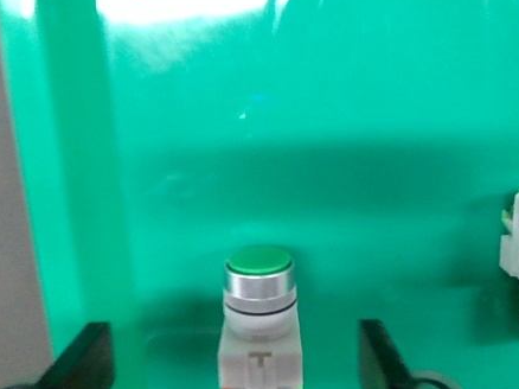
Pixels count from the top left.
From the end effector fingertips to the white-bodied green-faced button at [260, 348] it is 0.9cm.
